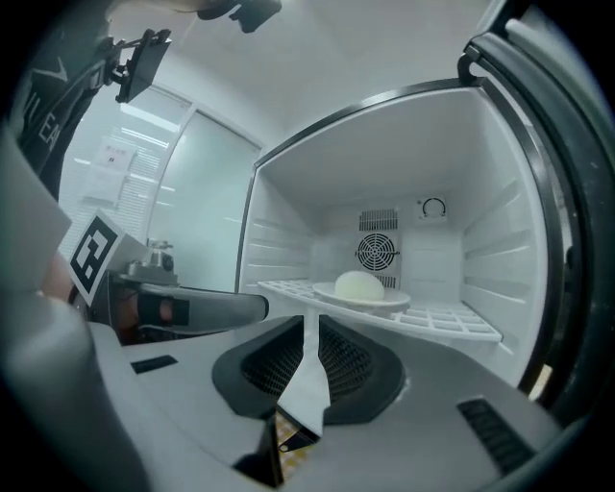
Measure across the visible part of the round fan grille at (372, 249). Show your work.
Physical size ≈ 7.9 cm
Endpoints: (361, 242), (392, 262)
Apparent size = √((392 − 361)² + (262 − 242)²) = 37 px
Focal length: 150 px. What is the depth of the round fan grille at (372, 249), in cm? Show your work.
Depth = focal length × physical size ÷ apparent size = 150 × 7.9 ÷ 37 = 32.0 cm
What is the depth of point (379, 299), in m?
0.179
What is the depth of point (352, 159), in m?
0.214
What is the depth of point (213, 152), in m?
1.147
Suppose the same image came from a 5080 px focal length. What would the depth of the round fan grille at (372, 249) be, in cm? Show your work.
Depth = focal length × physical size ÷ apparent size = 5080 × 7.9 ÷ 37 = 1084.6 cm
